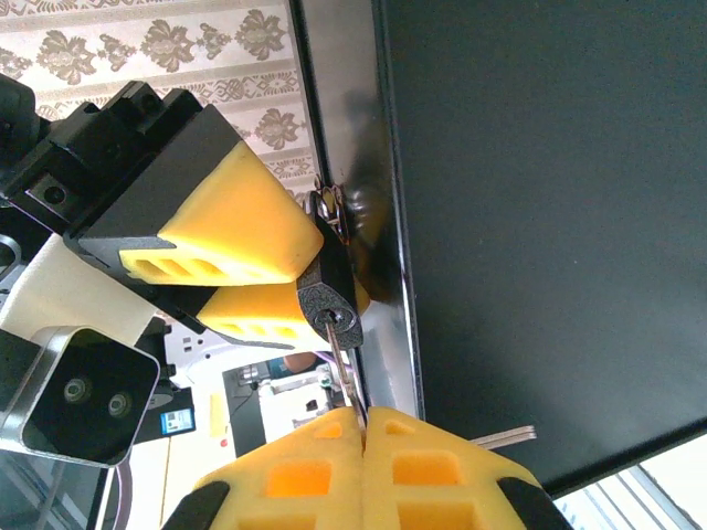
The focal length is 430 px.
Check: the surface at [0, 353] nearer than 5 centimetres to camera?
No.
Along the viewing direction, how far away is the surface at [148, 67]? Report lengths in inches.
Approximately 24.5 inches.
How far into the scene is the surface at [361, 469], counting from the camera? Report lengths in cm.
It's roughly 6.6 centimetres from the lens.
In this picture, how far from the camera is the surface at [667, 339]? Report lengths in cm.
The depth is 13.8 centimetres.
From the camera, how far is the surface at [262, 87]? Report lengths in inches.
About 26.7 inches.
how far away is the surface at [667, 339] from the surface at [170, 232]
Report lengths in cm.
Around 15.4 centimetres, point to point.
